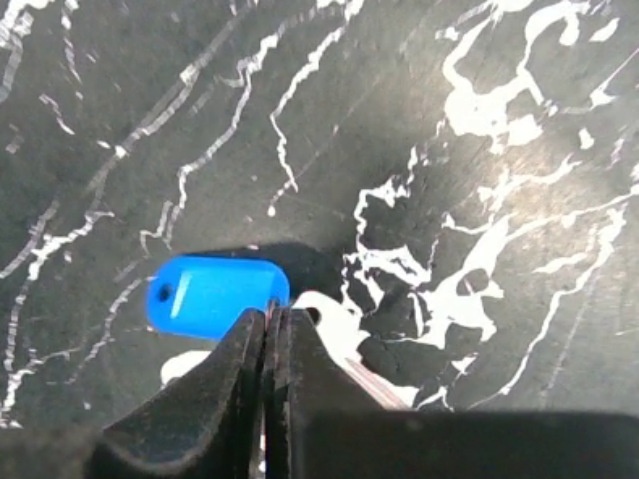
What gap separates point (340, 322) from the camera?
178 millimetres

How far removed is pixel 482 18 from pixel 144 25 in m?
0.091

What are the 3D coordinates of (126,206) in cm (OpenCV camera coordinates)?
(-5.6, -1.0, 18.4)

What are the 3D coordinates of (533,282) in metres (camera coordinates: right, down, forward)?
(0.056, 0.011, 0.169)

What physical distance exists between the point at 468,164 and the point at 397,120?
0.86 inches

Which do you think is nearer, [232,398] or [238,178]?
[232,398]

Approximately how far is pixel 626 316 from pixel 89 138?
0.156 meters

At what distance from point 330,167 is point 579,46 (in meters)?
0.070

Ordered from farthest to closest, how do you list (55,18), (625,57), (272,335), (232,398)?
(55,18), (625,57), (272,335), (232,398)

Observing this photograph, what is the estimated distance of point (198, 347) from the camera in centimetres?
18.6

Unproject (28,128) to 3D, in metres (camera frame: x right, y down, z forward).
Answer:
(-0.086, -0.033, 0.186)

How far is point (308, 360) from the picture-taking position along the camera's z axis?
10.7 cm

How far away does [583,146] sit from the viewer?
0.163m

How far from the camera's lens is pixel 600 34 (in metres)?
0.159

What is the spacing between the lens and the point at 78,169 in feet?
0.607

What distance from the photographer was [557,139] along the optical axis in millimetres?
164

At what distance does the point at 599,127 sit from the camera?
0.162 m

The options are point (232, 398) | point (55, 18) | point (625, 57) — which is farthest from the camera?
point (55, 18)

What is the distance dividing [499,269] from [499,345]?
21 millimetres

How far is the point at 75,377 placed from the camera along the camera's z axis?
19.3cm

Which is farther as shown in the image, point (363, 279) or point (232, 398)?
point (363, 279)

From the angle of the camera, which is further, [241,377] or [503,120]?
[503,120]

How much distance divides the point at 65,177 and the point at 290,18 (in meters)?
0.080
